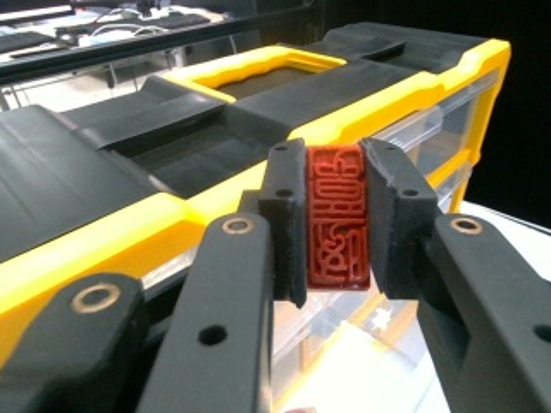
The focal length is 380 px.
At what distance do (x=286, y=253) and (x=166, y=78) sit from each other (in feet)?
0.68

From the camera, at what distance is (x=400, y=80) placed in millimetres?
229

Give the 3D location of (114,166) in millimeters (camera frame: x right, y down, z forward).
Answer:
(-65, -16, 156)

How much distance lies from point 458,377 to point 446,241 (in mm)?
25

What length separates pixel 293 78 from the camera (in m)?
0.28

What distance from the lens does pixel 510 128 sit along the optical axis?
3.089 ft

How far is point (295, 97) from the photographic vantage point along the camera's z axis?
0.21 metres

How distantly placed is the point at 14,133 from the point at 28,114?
26 mm

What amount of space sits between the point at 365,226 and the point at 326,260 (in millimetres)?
15

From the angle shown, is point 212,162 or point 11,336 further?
point 212,162

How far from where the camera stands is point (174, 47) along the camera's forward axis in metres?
1.33

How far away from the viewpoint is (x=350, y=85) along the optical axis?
0.23 m

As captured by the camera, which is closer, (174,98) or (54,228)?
(54,228)

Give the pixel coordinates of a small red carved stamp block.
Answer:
(338, 233)

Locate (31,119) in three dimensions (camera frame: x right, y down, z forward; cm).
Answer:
(-12.4, -4.5, 20.1)

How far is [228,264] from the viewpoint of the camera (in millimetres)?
69

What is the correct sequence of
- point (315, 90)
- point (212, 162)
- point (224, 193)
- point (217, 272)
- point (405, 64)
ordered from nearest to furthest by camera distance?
point (217, 272)
point (224, 193)
point (212, 162)
point (315, 90)
point (405, 64)

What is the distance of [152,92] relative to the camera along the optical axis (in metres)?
0.25
